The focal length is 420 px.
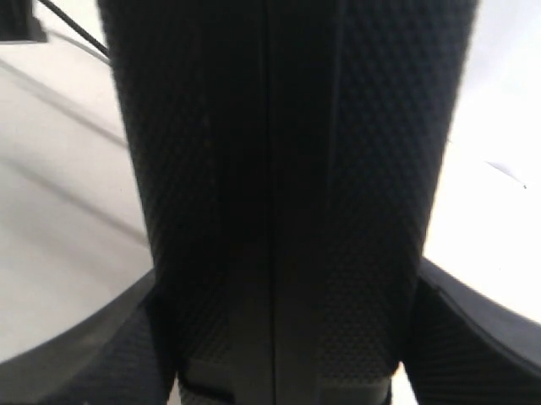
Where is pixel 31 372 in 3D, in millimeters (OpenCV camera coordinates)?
(-35, 28, 62)

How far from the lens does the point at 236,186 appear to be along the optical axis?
0.244ft

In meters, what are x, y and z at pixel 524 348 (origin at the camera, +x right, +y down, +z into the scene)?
(0.039, 0.025, 0.064)

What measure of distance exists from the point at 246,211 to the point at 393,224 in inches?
1.07

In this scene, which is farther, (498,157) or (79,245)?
(498,157)

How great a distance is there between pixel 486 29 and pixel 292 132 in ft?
1.746

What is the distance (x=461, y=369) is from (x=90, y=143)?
30.4cm

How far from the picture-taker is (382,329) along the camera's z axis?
88mm

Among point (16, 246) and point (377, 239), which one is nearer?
point (377, 239)

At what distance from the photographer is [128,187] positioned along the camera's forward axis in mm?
307

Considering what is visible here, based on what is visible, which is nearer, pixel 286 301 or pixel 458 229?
pixel 286 301

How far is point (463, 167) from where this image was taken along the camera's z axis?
58.8 centimetres

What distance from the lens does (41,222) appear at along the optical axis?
0.850 ft

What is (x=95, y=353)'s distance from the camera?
0.069 m

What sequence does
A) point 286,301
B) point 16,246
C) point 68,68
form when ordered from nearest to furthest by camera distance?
1. point 286,301
2. point 16,246
3. point 68,68

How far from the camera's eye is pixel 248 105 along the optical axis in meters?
0.068

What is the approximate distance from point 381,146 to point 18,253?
0.785 ft

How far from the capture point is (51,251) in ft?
0.818

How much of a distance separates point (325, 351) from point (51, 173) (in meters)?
0.257

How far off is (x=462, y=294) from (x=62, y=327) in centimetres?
21.0

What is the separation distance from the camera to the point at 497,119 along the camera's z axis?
57.4cm

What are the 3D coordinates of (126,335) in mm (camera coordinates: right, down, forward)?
(-26, 27, 76)

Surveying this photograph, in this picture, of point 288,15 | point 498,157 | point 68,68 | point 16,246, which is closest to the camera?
point 288,15
